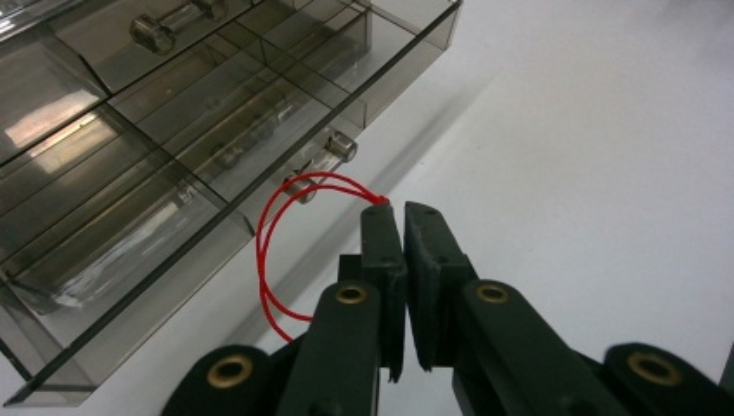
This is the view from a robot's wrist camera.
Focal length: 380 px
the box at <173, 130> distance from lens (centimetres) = 17.5
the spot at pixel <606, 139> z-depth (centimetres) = 22.6
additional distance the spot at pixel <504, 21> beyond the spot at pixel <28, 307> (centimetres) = 12.4
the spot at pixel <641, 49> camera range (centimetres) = 26.8
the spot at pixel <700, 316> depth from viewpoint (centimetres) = 17.4
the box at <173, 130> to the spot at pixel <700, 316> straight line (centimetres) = 26.1
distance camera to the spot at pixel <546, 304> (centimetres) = 17.6
